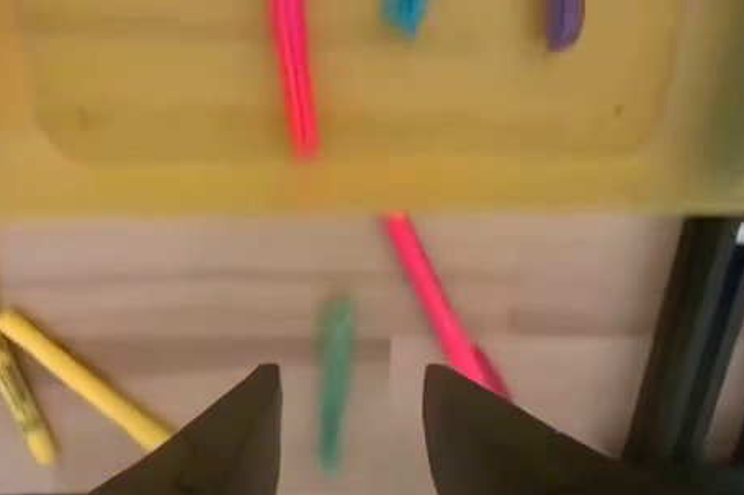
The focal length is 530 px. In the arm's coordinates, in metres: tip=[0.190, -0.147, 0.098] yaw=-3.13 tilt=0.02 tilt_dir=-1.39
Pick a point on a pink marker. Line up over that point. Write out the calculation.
Pink marker: at (468, 360)
Where the gripper would land: (332, 250)
Error right in the image: about 0.058 m
Error up in the image: about -0.047 m
Image right, in the arm's axes = (cos(yaw), sin(yaw)) = (cos(-3.13), sin(-3.13)) = (-1.000, -0.012)
Image up, in the arm's axes = (-sin(yaw), cos(yaw)) = (0.012, -1.000)
Move = error right * image right + error up * image up = 0.058 * (-1.000, -0.012) + (-0.047) * (0.012, -1.000) = (-0.059, 0.046) m
Target = tip + move = (0.190, -0.147) + (-0.059, 0.046) = (0.131, -0.101) m
Length of the move = sqrt((-0.059)^2 + 0.046^2) = 0.075 m
Already lined up (within 0.02 m)? 0.075 >= 0.02, so no
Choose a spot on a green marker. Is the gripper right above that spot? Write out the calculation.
Green marker: at (337, 312)
Where the gripper would land: (332, 250)
Error right in the image: about 0.003 m
Error up in the image: about -0.027 m
Image right, in the arm's axes = (cos(yaw), sin(yaw)) = (cos(-3.13), sin(-3.13)) = (-1.000, -0.012)
Image up, in the arm's axes = (-sin(yaw), cos(yaw)) = (0.012, -1.000)
Move = error right * image right + error up * image up = 0.003 * (-1.000, -0.012) + (-0.027) * (0.012, -1.000) = (-0.003, 0.027) m
Target = tip + move = (0.190, -0.147) + (-0.003, 0.027) = (0.187, -0.120) m
Length of the move = sqrt((-0.003)^2 + 0.027^2) = 0.027 m
Lined up (within 0.02 m)? 0.027 >= 0.02, so no
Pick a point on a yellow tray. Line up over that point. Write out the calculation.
Yellow tray: at (69, 107)
Where the gripper would land: (332, 250)
Error right in the image: about -0.097 m
Error up in the image: about 0.055 m
Image right, in the arm's axes = (cos(yaw), sin(yaw)) = (cos(-3.13), sin(-3.13)) = (-1.000, -0.012)
Image up, in the arm's axes = (-sin(yaw), cos(yaw)) = (0.012, -1.000)
Move = error right * image right + error up * image up = -0.097 * (-1.000, -0.012) + 0.055 * (0.012, -1.000) = (0.098, -0.054) m
Target = tip + move = (0.190, -0.147) + (0.098, -0.054) = (0.288, -0.201) m
Length of the move = sqrt(0.098^2 + (-0.054)^2) = 0.112 m
Already lined up (within 0.02 m)? 0.112 >= 0.02, so no
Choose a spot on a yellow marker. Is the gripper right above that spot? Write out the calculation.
Yellow marker: at (141, 425)
Where the gripper would land: (332, 250)
Error right in the image: about -0.084 m
Error up in the image: about -0.077 m
Image right, in the arm's axes = (cos(yaw), sin(yaw)) = (cos(-3.13), sin(-3.13)) = (-1.000, -0.012)
Image up, in the arm's axes = (-sin(yaw), cos(yaw)) = (0.012, -1.000)
Move = error right * image right + error up * image up = -0.084 * (-1.000, -0.012) + (-0.077) * (0.012, -1.000) = (0.083, 0.078) m
Target = tip + move = (0.190, -0.147) + (0.083, 0.078) = (0.273, -0.069) m
Length of the move = sqrt(0.083^2 + 0.078^2) = 0.114 m
Lined up (within 0.02 m)? 0.114 >= 0.02, so no
